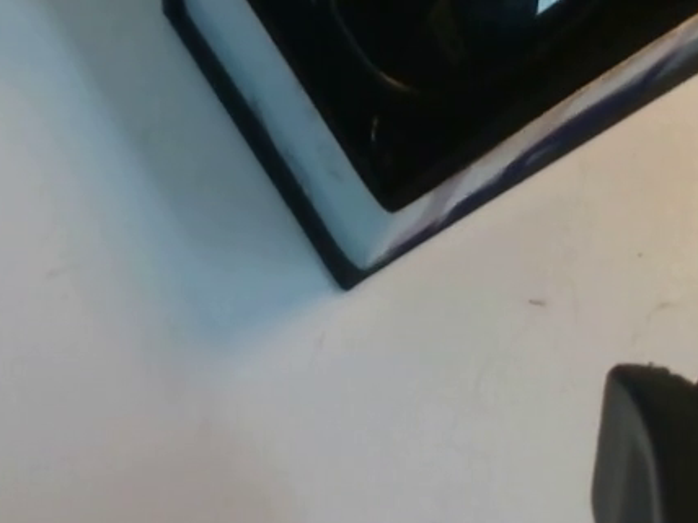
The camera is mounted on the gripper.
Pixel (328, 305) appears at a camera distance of 19.1 cm.
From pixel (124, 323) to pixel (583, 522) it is 9.2 cm.
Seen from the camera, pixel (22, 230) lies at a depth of 19.1 cm.
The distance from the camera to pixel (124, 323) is 18.7 cm.
